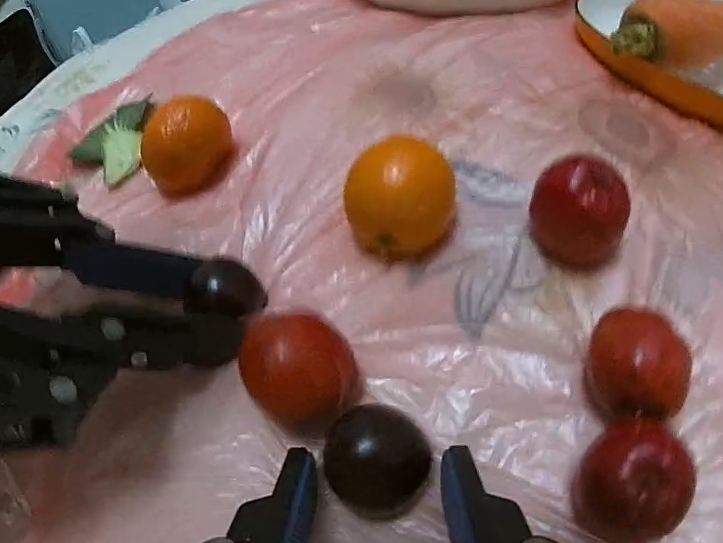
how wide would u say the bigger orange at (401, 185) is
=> 3.7 cm.
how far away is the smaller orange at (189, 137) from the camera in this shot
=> 17.6 cm.
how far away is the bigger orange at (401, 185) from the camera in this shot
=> 14.3 cm.
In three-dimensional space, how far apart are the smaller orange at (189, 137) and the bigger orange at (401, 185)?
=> 10.1 cm.
